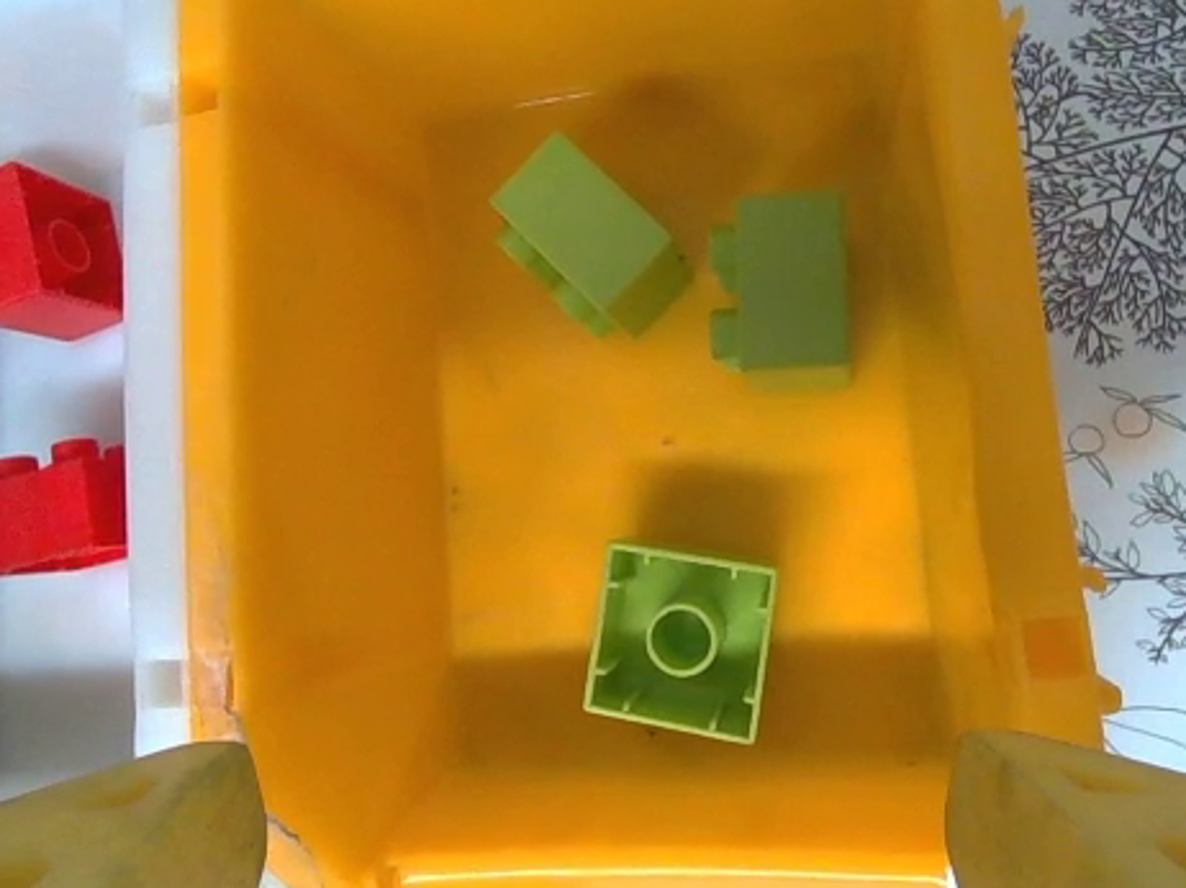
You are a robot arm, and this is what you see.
Measured from the camera's view, what's the offset of the red lego at (29, 237) from the green lego at (678, 658) in left/right, up/down and forward/back? Measure in millimetres. Roughly is fine.
left 137 mm, up 82 mm and forward 31 mm
Does the green lego at (678, 658) have a width smaller than 15 mm? Answer yes or no.
no
